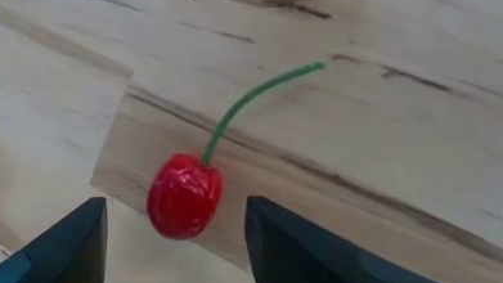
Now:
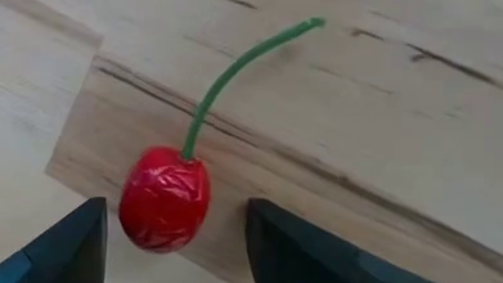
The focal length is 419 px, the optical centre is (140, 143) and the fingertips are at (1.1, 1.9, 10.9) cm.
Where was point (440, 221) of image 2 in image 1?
[425, 211]
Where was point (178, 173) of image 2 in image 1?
[196, 175]
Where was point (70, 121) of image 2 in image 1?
[108, 140]
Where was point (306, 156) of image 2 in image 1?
[303, 158]
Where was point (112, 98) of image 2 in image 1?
[142, 119]
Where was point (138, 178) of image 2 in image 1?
[162, 179]
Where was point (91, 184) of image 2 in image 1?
[128, 191]
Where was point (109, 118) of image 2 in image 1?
[140, 136]
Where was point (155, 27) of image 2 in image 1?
[176, 62]
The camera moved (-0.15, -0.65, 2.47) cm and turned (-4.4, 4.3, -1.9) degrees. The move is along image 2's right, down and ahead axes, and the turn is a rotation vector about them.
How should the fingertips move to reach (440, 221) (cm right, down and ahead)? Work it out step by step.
Same point in image 1: (425, 211)
Lens distortion: small
Without the rotation = (425, 211) rotated by (4.4, -4.3, 1.9) degrees = (377, 184)
Disparity in x = 377 - 440 = -63 px
Pixels from centre = 377 - 140 = 237 px
Depth = (focal length · move right - pixels from centre · move ahead) / disparity = (419 · (-0.15) - 237 · 2.47) / (-63) = (-62.85 - 585.39) / (-63) = -648.24 / (-63) = 10.3 cm
Right of the camera ≈ 7.5 cm
Down from the camera ≈ 2.0 cm
From the fingertips = (right, down, depth) - fingertips = (7.5, 2.0, 10.3) - (1.1, 1.9, 10.9) = (6.4, 0.1, -0.6) cm
Is that point where the fingertips would close? no
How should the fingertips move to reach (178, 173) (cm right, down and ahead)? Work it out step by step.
Same point in image 1: (196, 175)
Lens distortion: small
Without the rotation = (196, 175) rotated by (4.4, -4.3, 1.9) degrees = (164, 144)
Disparity in y = 144 - 173 = -29 px
Pixels from centre = 144 - 143 = 1 px
Depth = (focal length · move down - pixels from centre · move ahead) / disparity = (419 · (-0.65) - 1 · 2.47) / (-29) = (-272.35 - 2.47) / (-29) = -274.82 / (-29) = 9.5 cm
Right of the camera = (x - centre x) · depth / focal length = (178 - 140) · 9.5 / 419 = 0.9 cm
Down from the camera = (y - centre y) · depth / focal length = (173 - 143) · 9.5 / 419 = 0.7 cm
From the fingertips = (right, down, depth) - fingertips = (0.9, 0.7, 9.5) - (1.1, 1.9, 10.9) = (-0.2, -1.2, -1.4) cm
Is that point where the fingertips would close? maybe
